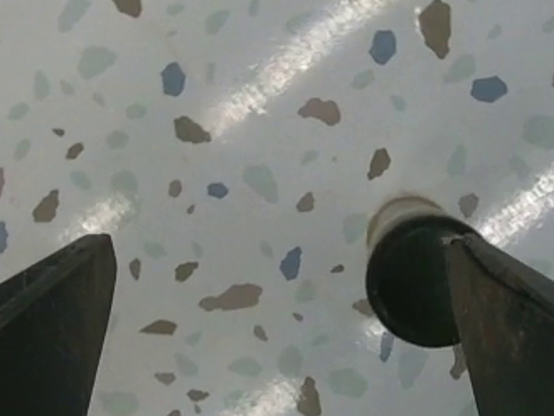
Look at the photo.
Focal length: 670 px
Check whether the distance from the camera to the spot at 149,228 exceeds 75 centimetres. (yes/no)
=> no
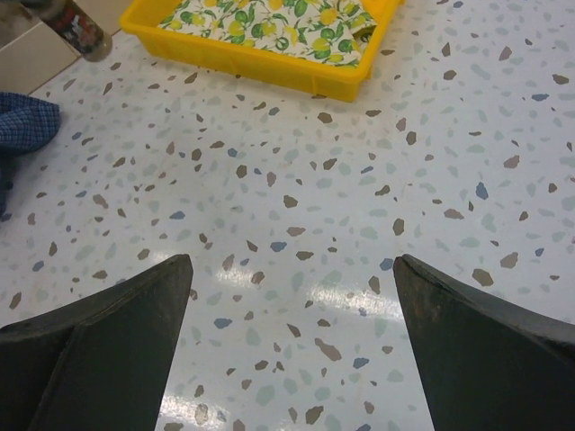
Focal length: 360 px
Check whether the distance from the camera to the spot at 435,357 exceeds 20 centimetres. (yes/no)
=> no
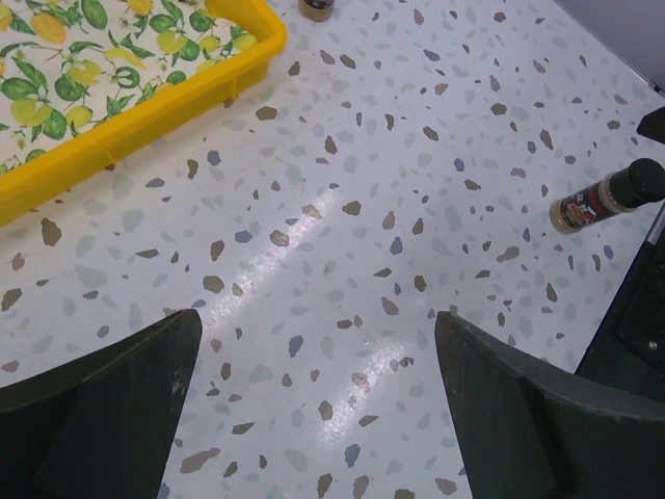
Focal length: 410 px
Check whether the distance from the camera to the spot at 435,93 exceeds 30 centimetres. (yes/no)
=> yes
